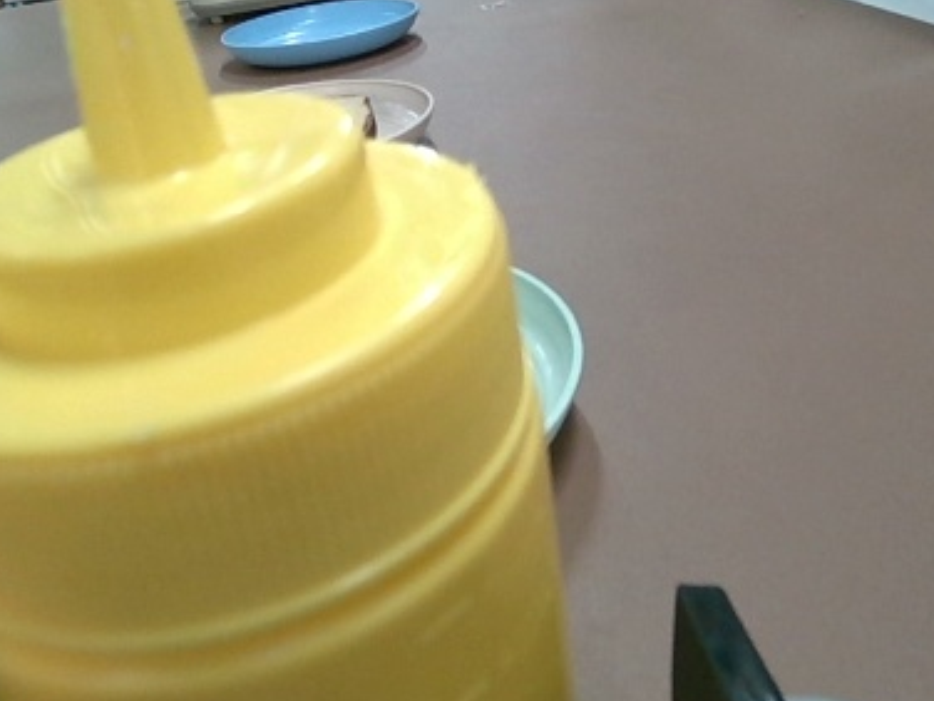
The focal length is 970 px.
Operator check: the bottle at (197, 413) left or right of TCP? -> Left.
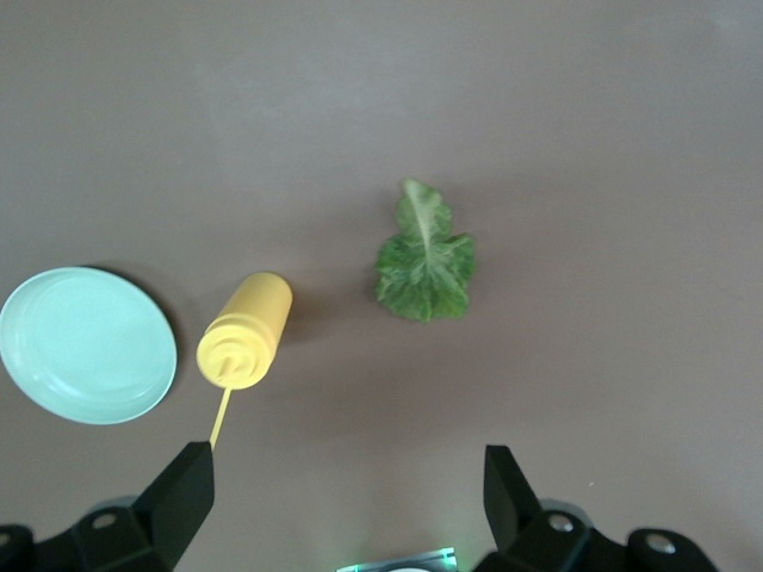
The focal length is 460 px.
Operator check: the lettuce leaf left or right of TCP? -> Right.
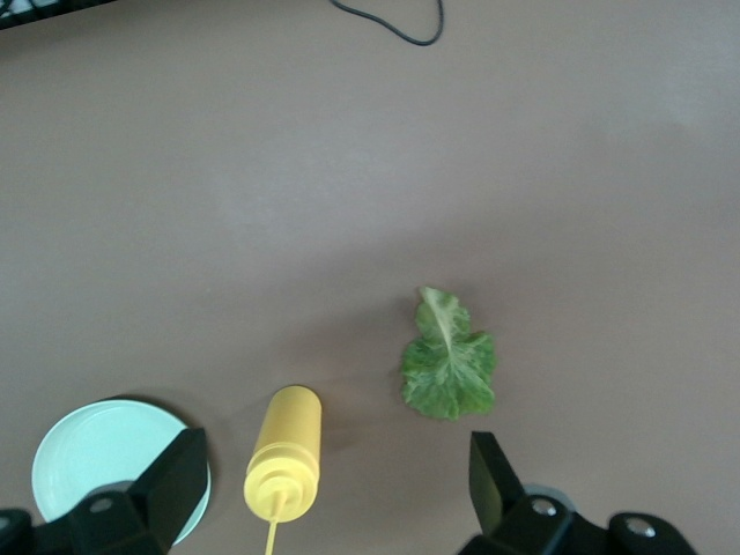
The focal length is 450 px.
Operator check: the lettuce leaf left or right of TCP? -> Right.
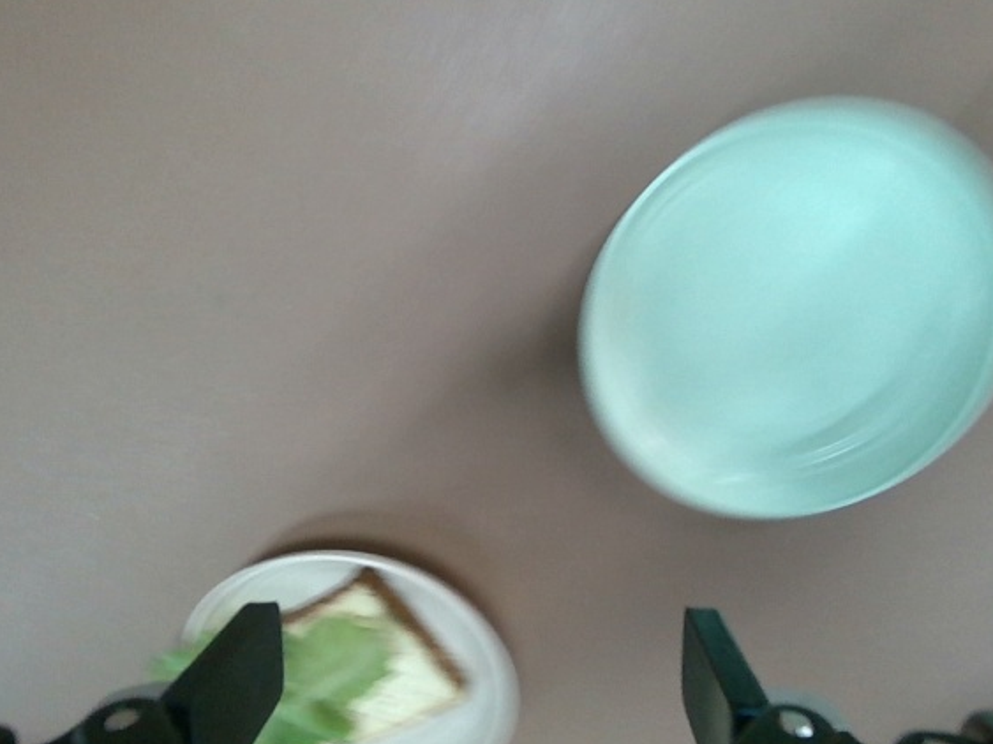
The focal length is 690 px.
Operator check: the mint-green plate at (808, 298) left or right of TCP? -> Right.
